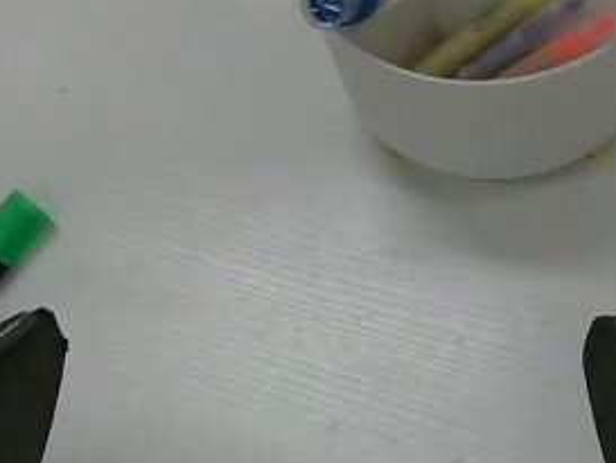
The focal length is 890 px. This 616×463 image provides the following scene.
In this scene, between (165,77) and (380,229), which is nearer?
(380,229)

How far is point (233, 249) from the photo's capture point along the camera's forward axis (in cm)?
41.8

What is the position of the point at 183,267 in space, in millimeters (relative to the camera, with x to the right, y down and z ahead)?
(-58, 17, 419)

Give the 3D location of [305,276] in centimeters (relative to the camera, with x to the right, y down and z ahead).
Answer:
(-0.1, 2.0, 40.3)

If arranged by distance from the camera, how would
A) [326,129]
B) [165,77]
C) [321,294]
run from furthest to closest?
[165,77]
[326,129]
[321,294]

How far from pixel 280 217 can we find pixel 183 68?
111mm

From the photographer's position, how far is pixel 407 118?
355 mm

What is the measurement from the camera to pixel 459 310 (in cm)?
38.0

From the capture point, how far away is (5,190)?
18.26 inches

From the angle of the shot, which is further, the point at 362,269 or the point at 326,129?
the point at 326,129

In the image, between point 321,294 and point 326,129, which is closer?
point 321,294

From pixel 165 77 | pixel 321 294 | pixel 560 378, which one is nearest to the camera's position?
pixel 560 378

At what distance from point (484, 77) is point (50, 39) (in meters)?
0.273

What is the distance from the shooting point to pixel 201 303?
408 mm

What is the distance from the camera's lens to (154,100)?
1.537 ft

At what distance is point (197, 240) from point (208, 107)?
0.252ft

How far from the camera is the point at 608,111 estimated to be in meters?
0.355

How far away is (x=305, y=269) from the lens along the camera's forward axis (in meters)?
0.404

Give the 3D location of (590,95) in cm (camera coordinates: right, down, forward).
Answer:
(10.7, -5.1, 33.4)

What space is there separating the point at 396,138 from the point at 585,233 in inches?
3.60

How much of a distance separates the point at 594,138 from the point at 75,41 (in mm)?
292

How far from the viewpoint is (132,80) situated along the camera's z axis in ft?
1.571

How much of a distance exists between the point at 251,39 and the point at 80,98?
0.098 metres
